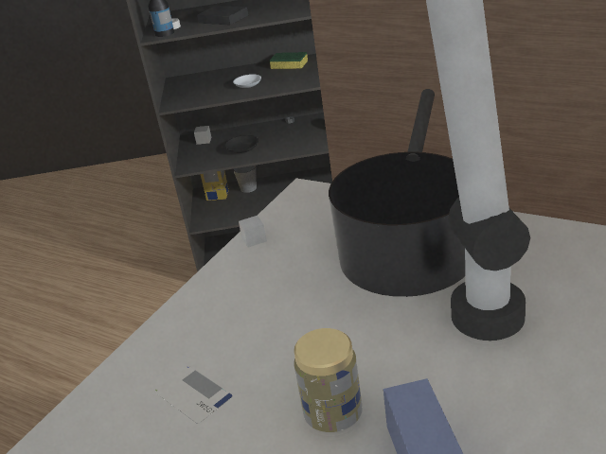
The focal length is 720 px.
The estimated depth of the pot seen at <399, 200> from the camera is 110.1 cm.
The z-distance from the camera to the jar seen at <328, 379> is 73.4 cm.
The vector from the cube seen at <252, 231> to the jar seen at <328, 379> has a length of 41.0 cm.
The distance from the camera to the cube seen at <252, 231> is 110.2 cm.
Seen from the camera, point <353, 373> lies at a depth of 75.0 cm.
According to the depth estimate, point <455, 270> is 95.8 cm from the camera.
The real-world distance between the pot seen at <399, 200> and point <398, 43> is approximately 28.6 cm.
